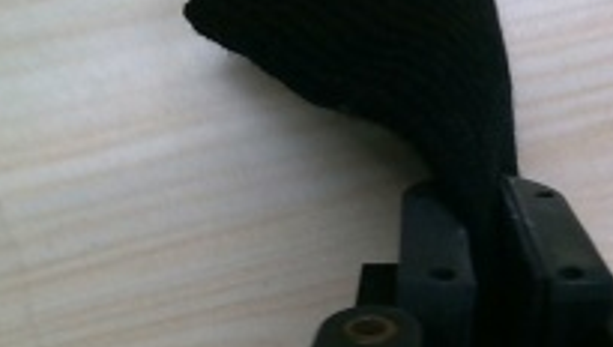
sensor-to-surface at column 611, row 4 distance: 169 millimetres
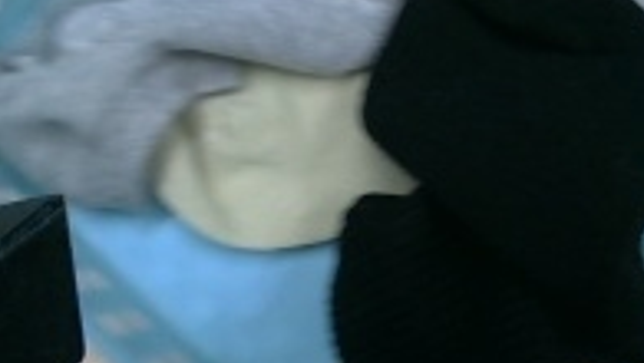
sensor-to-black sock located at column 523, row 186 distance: 153 millimetres
